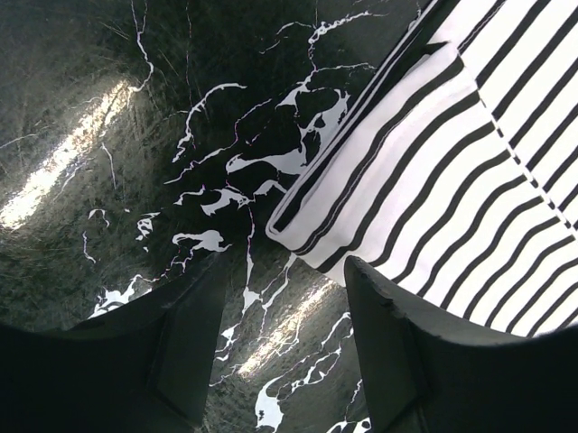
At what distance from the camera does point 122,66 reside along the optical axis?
12.3 cm

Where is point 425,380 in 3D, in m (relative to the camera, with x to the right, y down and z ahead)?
(0.024, 0.029, 0.062)

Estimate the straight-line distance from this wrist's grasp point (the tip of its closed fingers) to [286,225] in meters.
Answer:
0.017

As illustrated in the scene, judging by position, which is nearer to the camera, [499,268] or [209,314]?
[209,314]

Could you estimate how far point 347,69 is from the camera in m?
0.143

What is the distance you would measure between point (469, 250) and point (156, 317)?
16.7cm

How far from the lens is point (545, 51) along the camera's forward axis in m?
0.163

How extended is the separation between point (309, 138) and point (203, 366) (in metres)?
0.095

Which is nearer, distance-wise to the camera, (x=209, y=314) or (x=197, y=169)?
(x=209, y=314)

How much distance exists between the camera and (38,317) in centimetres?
14.2

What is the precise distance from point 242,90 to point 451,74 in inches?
3.46

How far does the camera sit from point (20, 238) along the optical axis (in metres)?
0.132

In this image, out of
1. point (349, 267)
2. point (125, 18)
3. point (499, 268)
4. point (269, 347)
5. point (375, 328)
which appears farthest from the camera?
point (499, 268)

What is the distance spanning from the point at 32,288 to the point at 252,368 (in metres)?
0.103

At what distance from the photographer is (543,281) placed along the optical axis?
0.210m

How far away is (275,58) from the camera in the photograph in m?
0.135

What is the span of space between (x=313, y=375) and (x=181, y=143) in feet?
0.442

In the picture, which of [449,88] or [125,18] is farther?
[449,88]

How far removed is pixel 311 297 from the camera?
17.1 cm

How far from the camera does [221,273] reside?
0.134 metres

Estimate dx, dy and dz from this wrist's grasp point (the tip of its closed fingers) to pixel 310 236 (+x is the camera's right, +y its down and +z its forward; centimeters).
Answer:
(1.1, -1.2, 0.6)

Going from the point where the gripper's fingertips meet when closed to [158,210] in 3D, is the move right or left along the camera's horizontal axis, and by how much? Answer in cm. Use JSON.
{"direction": "left", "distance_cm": 5.1}

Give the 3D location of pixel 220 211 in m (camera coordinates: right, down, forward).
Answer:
(-0.029, -0.003, 0.148)

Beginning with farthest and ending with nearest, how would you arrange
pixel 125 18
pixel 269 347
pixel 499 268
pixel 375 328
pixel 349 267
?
pixel 499 268 → pixel 269 347 → pixel 349 267 → pixel 125 18 → pixel 375 328

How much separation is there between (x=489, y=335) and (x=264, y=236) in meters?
0.101

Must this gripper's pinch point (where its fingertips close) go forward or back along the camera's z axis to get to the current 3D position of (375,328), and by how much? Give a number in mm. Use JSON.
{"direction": "back", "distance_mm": 51}

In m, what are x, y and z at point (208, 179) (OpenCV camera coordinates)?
(-0.033, -0.016, 0.142)
